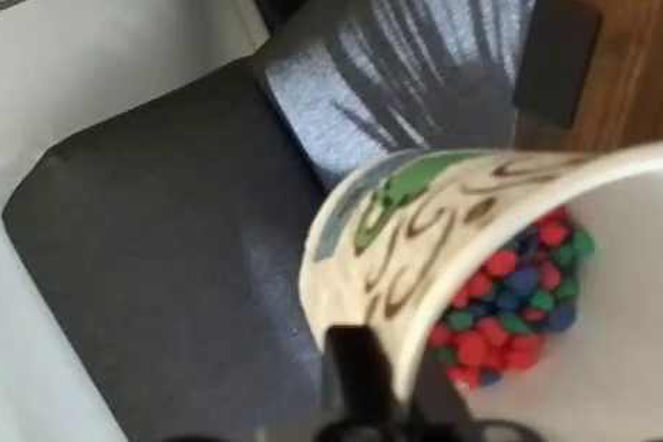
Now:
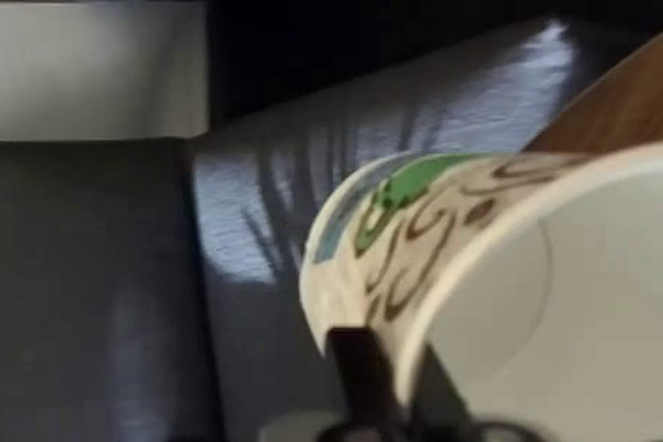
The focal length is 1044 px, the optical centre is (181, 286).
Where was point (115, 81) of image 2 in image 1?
[162, 27]
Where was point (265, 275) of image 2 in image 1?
[379, 159]
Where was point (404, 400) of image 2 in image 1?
on the gripper
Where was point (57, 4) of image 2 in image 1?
out of view
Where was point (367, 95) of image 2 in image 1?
out of view
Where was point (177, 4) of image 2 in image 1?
out of view
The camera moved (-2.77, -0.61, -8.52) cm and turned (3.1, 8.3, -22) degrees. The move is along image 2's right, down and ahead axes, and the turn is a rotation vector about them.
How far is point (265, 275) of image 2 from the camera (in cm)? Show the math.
Same point in image 1: (379, 159)
Lens distortion: small
Without the rotation = (379, 159) rotated by (-3.1, -8.3, 22) degrees = (250, 270)
Parallax in x = 250 - 265 = -15 px
Pixels from centre = 250 - 181 = 69 px
Depth = (focal length * move right - pixels from centre * move ahead) / parallax = (1044 * (-2.77) - 69 * (-8.52)) / (-15) = (-2891.88 - (-587.88)) / (-15) = -2304 / (-15) = 153.6 cm
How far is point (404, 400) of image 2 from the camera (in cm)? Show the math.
Same point in image 1: it moves with the camera, so can't triangulate
Depth ~ 14.5 cm
